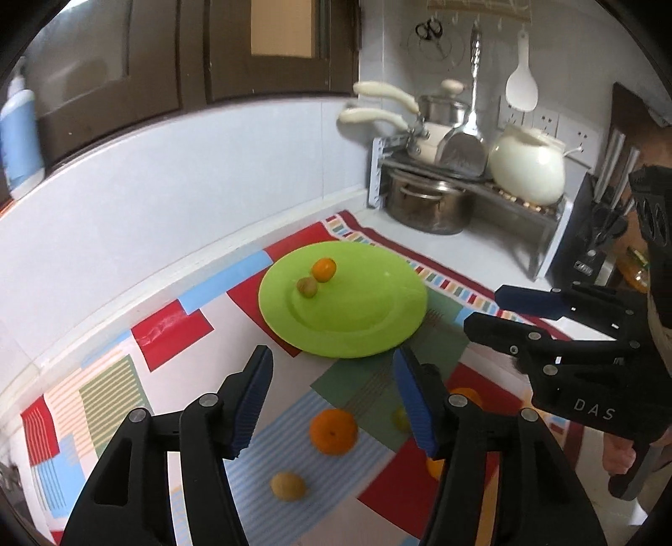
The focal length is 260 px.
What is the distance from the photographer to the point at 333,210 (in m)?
0.486

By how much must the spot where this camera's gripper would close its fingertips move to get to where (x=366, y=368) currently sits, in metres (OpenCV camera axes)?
(0.036, 0.054, 0.132)

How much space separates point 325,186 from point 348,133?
11.8 centimetres

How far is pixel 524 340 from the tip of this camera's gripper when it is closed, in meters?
0.098

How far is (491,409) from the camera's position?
21.3 cm

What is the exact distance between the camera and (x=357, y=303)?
0.330 meters

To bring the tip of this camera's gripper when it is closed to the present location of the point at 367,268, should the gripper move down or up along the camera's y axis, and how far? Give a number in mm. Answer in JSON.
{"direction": "up", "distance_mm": 59}

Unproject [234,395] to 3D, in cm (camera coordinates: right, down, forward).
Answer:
(-3.4, 3.8, 8.0)

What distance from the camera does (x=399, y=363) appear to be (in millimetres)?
107

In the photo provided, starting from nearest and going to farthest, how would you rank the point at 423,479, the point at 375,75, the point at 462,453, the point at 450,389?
the point at 462,453, the point at 423,479, the point at 450,389, the point at 375,75

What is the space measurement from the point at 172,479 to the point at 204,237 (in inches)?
12.12

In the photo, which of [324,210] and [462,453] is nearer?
[462,453]

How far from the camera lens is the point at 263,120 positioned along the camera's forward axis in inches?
12.00

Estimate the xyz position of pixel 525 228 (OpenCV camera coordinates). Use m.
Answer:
(0.471, -0.138, 0.493)

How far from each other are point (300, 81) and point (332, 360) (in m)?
0.469

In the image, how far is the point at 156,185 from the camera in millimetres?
242

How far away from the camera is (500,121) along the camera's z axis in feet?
1.336

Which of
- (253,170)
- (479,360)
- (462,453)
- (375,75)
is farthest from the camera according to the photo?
(375,75)

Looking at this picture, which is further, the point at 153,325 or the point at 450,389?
the point at 153,325

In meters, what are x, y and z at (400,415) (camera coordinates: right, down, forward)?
(0.060, 0.115, 0.202)

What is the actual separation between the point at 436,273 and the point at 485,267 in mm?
110

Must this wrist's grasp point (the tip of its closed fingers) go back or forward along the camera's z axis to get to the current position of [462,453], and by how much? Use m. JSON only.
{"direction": "back", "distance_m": 0.080}

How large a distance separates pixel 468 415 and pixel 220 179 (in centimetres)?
36.1

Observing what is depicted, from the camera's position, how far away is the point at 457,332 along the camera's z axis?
29.6cm

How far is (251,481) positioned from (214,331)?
7.41 inches

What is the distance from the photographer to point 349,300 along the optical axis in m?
0.335

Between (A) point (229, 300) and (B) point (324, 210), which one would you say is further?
(B) point (324, 210)
